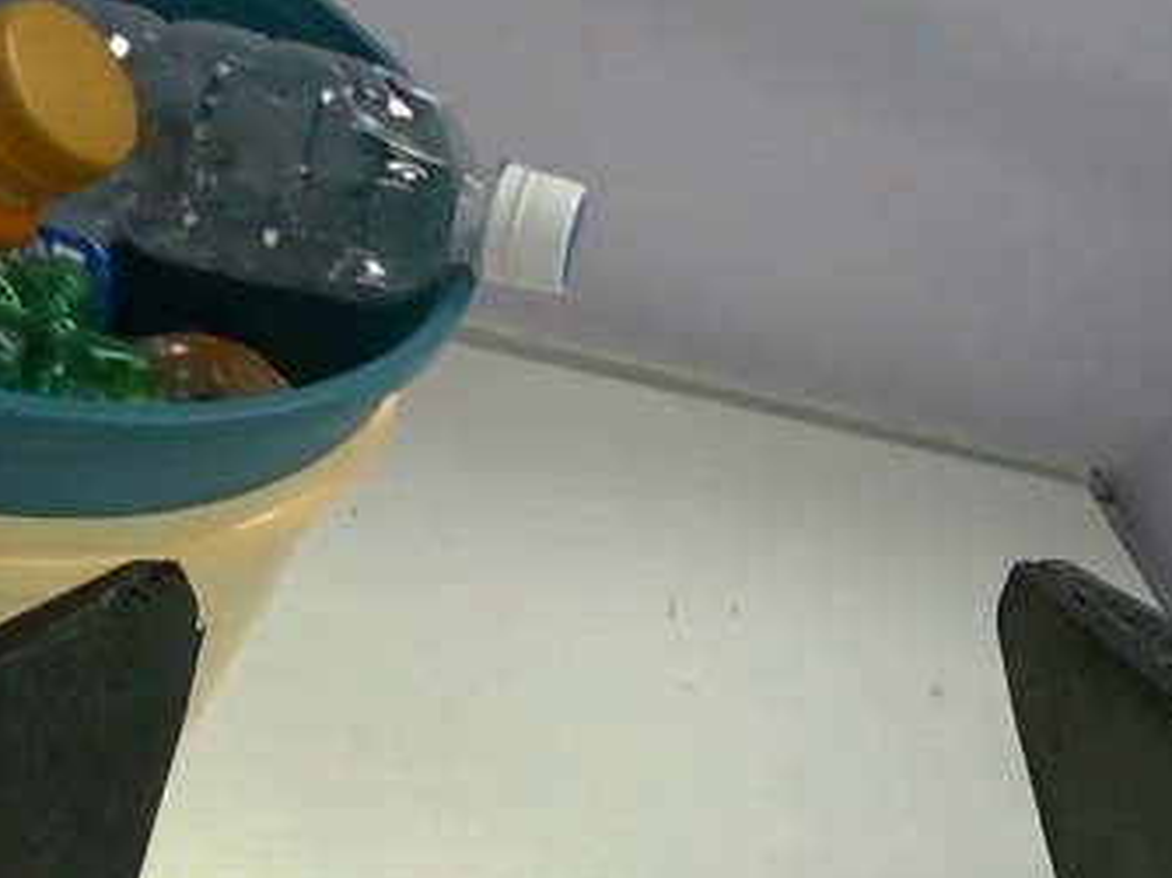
Operator: Jaw opening for the white cap @ (533, 232)?
Robot: ~22 millimeters
